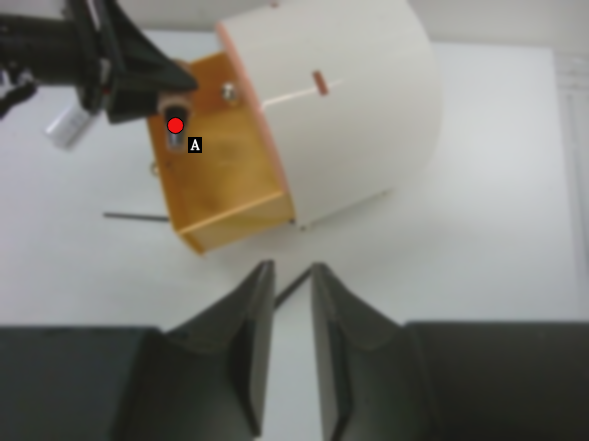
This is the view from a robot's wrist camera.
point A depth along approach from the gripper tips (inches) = 8.9
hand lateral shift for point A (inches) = left by 4.6
